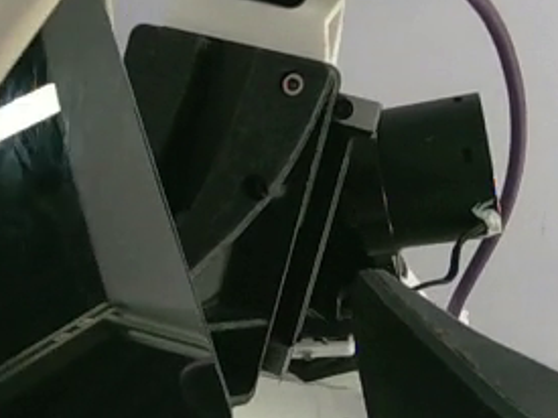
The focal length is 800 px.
The camera depth at the surface at (x=279, y=270) is 231 millimeters.
The distance between the camera and the surface at (x=185, y=94) comes out to 230 millimeters.
Measured from the camera, the surface at (x=431, y=396) is 104 millimeters away.
Looking through the camera, the surface at (x=319, y=167) is about 245 millimeters away.
The range from the camera to the surface at (x=455, y=74) is 758 millimeters.
